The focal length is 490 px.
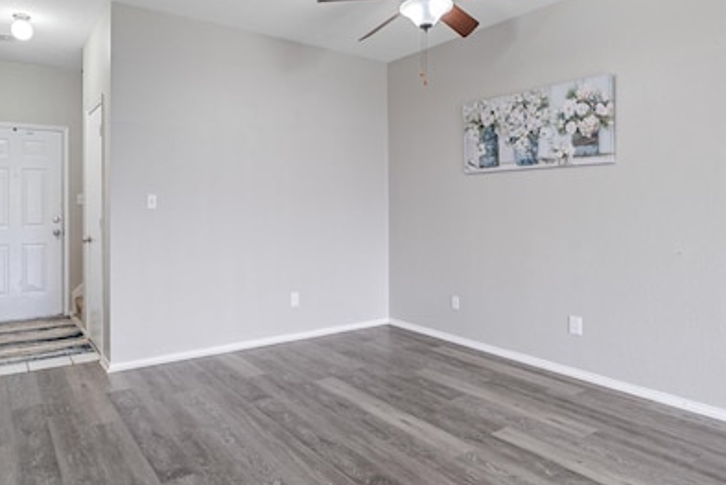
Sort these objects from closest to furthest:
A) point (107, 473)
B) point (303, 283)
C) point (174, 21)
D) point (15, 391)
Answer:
point (107, 473) < point (15, 391) < point (174, 21) < point (303, 283)

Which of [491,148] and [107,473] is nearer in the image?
[107,473]

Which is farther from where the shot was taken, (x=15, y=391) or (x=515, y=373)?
(x=515, y=373)

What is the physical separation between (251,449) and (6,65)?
15.7 ft

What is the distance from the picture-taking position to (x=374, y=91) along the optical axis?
5.11 meters

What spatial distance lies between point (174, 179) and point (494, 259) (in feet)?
8.90

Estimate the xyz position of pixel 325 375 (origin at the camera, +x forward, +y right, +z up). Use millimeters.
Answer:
(3680, -304, -956)

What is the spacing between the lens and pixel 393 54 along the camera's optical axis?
193 inches

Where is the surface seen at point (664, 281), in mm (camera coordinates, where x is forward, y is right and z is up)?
(3378, 1847, -221)

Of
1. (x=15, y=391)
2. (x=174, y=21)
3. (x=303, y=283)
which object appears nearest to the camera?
(x=15, y=391)

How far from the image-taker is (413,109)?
193 inches

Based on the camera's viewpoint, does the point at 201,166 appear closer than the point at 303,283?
Yes

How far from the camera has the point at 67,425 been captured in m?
2.69

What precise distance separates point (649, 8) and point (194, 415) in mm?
3813

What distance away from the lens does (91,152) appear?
4.01 meters

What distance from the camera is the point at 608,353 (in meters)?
3.65

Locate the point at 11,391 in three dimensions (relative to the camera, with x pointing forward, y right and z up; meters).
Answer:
(3.08, -2.34, -0.99)

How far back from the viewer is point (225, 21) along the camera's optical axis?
3.87 meters

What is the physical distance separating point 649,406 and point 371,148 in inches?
123

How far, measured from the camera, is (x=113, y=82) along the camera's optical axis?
340 centimetres

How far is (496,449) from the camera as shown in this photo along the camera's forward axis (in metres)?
2.70

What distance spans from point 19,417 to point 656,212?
409 cm

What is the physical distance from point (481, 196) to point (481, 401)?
5.75ft
